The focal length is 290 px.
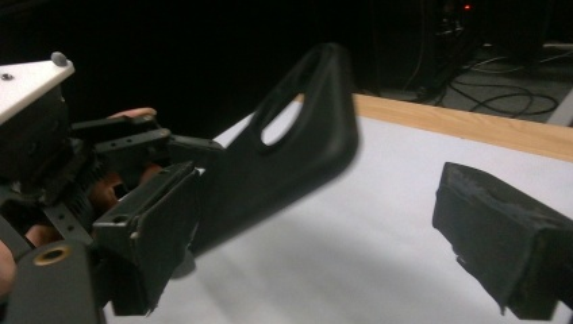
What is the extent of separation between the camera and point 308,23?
1.452 meters

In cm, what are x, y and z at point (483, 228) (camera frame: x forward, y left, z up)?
(7.4, -5.0, -1.7)

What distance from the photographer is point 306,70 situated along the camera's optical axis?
0.456ft

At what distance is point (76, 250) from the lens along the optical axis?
0.060 meters

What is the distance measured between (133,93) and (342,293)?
3.263ft

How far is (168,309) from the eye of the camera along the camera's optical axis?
1.041 ft

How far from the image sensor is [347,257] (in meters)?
0.305

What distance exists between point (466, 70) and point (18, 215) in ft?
6.800

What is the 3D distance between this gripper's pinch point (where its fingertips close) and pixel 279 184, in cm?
1.2

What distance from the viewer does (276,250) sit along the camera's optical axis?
1.111ft

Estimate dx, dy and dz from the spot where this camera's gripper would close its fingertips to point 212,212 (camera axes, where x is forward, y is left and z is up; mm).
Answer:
(43, 48, -21)

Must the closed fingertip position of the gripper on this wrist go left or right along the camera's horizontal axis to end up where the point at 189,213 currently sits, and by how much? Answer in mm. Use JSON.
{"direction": "left", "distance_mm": 37}

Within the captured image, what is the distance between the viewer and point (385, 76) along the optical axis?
160.6 cm

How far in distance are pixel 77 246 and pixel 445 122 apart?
0.507 metres

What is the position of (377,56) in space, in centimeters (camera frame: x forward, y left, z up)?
(154.3, -48.3, 55.5)

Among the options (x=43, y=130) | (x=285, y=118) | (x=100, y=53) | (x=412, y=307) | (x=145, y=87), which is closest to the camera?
(x=43, y=130)

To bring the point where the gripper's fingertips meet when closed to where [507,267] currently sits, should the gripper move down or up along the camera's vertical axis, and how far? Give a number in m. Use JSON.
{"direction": "down", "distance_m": 0.018}

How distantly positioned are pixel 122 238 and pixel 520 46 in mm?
1880

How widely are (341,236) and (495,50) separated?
81.79 inches

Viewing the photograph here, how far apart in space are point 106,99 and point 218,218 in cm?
99.9

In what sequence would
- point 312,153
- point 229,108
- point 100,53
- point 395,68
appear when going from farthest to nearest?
point 395,68 → point 229,108 → point 100,53 → point 312,153

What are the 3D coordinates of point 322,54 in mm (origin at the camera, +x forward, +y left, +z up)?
(130, -16, 47)

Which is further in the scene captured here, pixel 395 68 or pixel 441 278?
pixel 395 68

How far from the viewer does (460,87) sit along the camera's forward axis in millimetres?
1630

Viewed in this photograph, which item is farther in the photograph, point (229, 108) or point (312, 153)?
point (229, 108)

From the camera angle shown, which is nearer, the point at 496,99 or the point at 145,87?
the point at 145,87

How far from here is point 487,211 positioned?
0.239 ft
